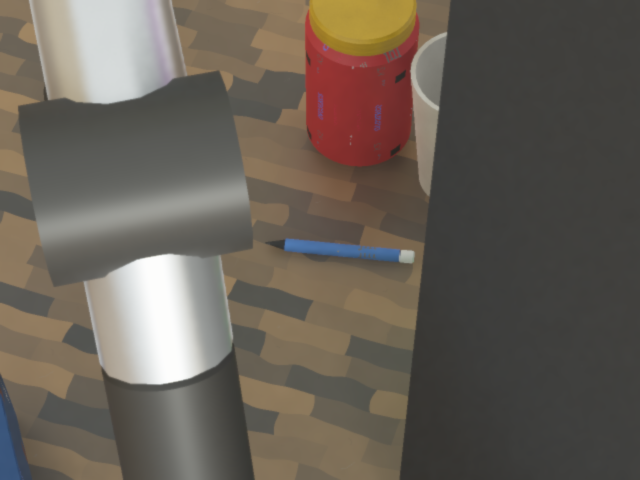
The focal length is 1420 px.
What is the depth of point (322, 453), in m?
0.855
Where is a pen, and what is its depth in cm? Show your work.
Pixel: (344, 250)
Edges: (265, 242), (413, 257)
Span in pixels = √((413 − 265)² + (257 − 242)²) = 149 px
True span ≈ 9.8 cm
Distance = focal length × true span / span in pixels = 1420 × 9.8 / 149 = 93.4 cm
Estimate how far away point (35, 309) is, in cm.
91.3
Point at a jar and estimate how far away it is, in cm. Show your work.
Pixel: (360, 78)
Edges: (306, 83), (411, 83)
Span in pixels = 411 − 306 = 105 px
True span ≈ 6.9 cm
Distance = focal length × true span / span in pixels = 1420 × 6.9 / 105 = 93.3 cm
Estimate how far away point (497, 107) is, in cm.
47.5
